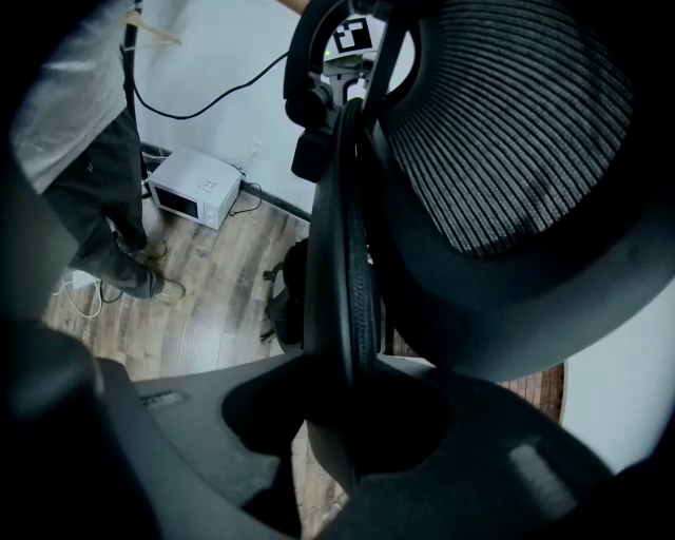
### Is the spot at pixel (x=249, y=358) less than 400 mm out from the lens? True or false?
False.

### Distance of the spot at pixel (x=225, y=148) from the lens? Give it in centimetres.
About 75.0 cm.

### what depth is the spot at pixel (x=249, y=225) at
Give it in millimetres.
About 1046 mm.

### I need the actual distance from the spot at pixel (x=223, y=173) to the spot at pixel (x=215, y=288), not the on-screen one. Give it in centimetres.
About 69.8 cm.

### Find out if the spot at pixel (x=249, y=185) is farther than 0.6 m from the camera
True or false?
True.

